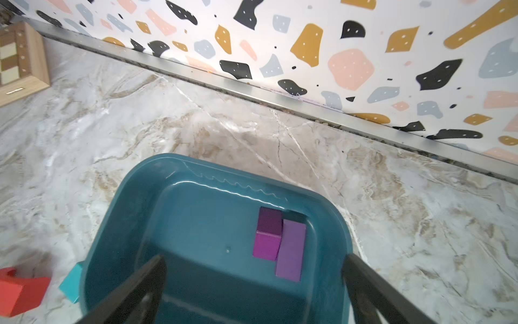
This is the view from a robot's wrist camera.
Query: Which side edge of the image does the purple brick near <288, 268> fail to be nearer to than the light blue block near <69, 286>, left or right?
Result: left
Query: If the purple cube near <268, 233> is handed over to where the light blue block near <69, 286> sits, which way does it travel in the image, right or left?
Result: left
